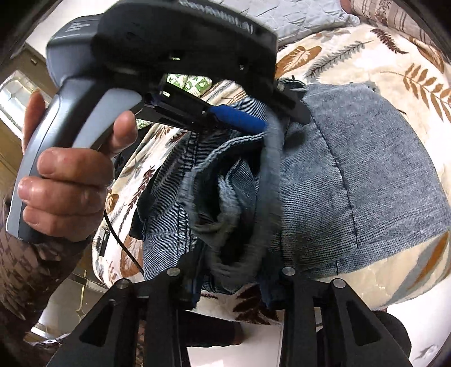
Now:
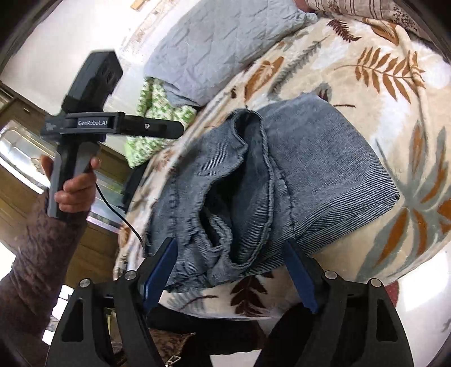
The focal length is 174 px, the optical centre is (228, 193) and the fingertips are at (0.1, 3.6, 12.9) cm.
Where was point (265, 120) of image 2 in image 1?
[311, 98]
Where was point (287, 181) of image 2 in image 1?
[343, 170]
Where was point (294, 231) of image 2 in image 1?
[357, 241]
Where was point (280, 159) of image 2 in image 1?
[333, 144]
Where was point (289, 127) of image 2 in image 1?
[345, 112]
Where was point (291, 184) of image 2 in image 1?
[347, 175]
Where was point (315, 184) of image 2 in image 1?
[377, 181]
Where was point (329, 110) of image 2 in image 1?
[391, 107]
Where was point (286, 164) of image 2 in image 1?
[341, 151]
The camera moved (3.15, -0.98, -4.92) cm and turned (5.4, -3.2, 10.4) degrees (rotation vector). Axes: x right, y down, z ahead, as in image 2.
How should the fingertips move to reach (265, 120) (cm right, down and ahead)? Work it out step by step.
Same point in image 1: (311, 98)
Lens distortion: too large to triangulate
Depth ≈ 19.5 cm
Right of the camera ≈ 4.4 cm
Down from the camera ≈ -8.8 cm
Offset = (right, down, depth) - fingertips = (4.4, -8.8, 19.5) - (0.1, 3.6, 12.9) = (4.3, -12.4, 6.6) cm
Is that point where the fingertips would close? no
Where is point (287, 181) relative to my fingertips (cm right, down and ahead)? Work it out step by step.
Same point in image 1: (343, 170)
Lens distortion: too large to triangulate
Depth ≈ 14.4 cm
Right of the camera ≈ 5.1 cm
Down from the camera ≈ -1.1 cm
Offset = (right, down, depth) - fingertips = (5.1, -1.1, 14.4) - (0.1, 3.6, 12.9) = (5.0, -4.7, 1.5) cm
Is that point where the fingertips would close? no
